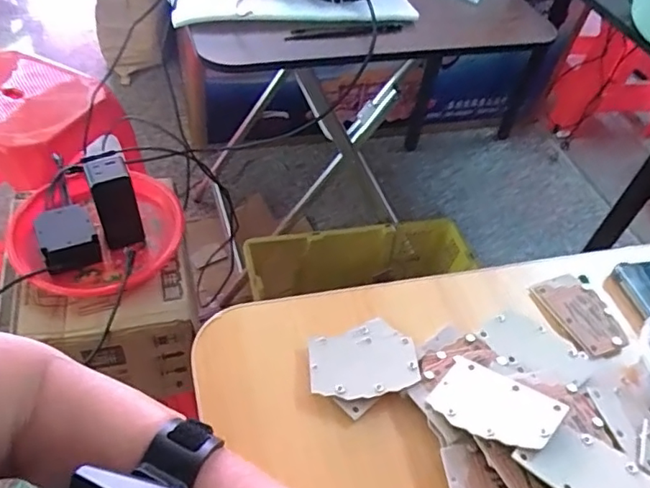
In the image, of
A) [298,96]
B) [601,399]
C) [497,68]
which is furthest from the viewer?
[497,68]

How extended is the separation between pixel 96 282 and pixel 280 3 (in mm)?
507

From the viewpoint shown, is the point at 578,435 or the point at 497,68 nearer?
the point at 578,435

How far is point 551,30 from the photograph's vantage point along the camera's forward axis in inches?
36.90

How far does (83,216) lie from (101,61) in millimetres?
1495

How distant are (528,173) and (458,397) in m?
1.533

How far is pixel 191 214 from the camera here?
1.517 m

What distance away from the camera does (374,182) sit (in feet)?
4.925

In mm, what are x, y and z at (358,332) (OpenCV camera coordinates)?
(28, 74, 470)

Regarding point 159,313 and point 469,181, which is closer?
point 159,313

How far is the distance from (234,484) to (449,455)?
157mm

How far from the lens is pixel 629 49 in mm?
1618

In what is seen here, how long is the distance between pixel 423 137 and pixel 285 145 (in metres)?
0.440

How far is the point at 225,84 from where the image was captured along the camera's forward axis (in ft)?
5.040

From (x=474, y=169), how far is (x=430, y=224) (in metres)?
0.588

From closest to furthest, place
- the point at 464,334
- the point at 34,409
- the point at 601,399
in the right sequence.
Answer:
the point at 34,409 → the point at 601,399 → the point at 464,334

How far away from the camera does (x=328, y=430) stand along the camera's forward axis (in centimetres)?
41.7

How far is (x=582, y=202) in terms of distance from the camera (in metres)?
1.737

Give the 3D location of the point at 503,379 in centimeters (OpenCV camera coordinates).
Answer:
(13.4, 10.2, 42.9)

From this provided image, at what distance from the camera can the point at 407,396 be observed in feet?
1.444

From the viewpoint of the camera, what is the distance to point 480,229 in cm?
161.5

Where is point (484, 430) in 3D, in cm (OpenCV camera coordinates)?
(11.1, 13.0, 39.7)

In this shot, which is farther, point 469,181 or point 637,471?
point 469,181
